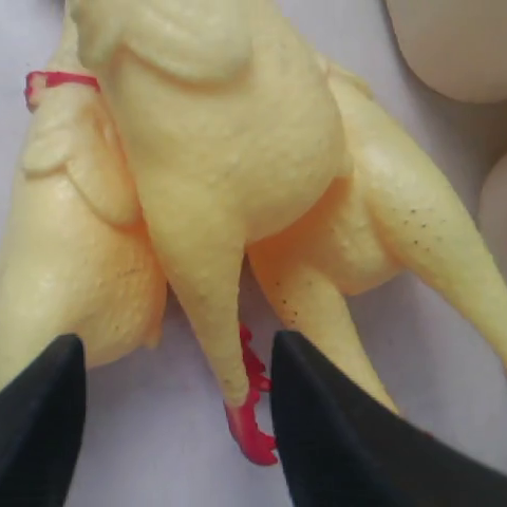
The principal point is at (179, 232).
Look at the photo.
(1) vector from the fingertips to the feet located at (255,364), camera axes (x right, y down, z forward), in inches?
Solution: (1.6, 1.5, 5.9)
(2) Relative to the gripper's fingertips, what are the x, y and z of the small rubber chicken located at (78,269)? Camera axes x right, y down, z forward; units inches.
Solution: (-1.4, -0.7, 2.7)
